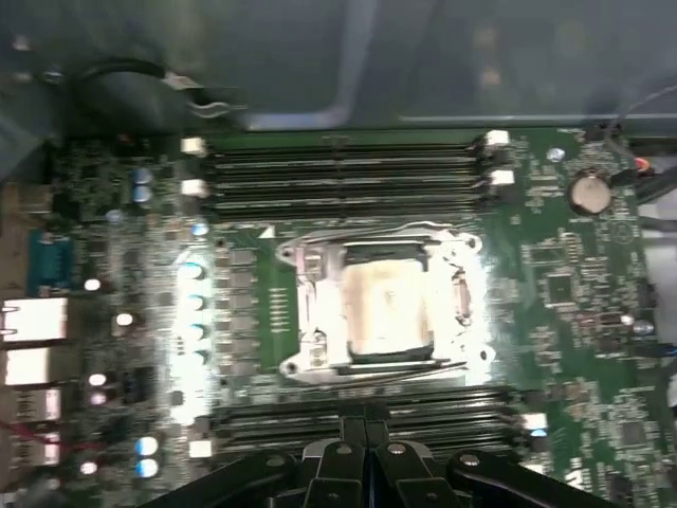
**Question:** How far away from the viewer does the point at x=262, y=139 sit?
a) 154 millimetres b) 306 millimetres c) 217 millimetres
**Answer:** c)

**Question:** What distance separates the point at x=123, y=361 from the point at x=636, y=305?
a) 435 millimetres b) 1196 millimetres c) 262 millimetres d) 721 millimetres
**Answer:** c)

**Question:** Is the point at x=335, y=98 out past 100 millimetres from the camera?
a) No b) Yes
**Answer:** b)

